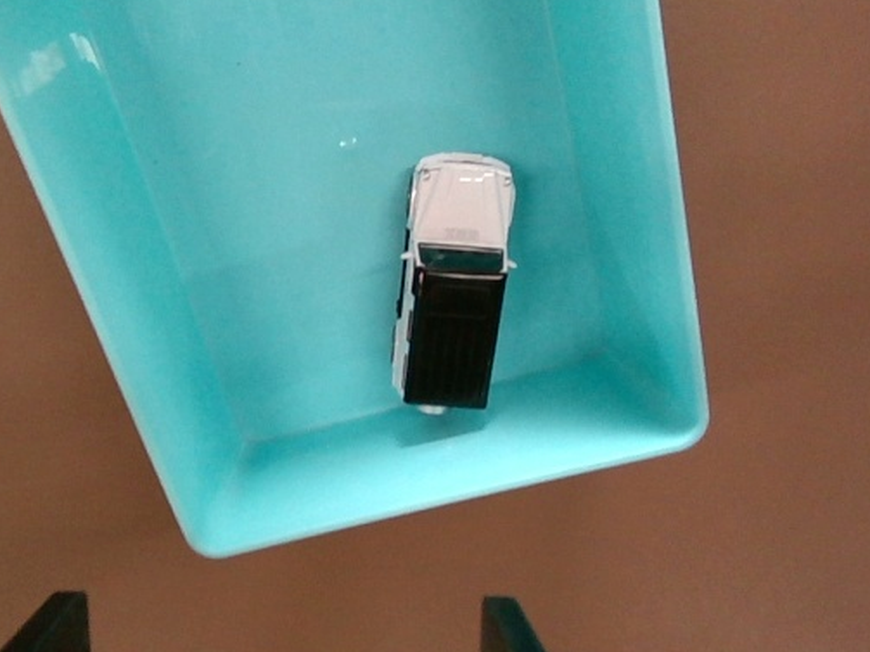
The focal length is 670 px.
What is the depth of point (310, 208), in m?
0.36
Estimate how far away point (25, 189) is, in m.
0.36
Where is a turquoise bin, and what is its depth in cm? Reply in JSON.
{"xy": [222, 115], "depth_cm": 34.3}
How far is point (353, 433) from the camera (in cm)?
38.8
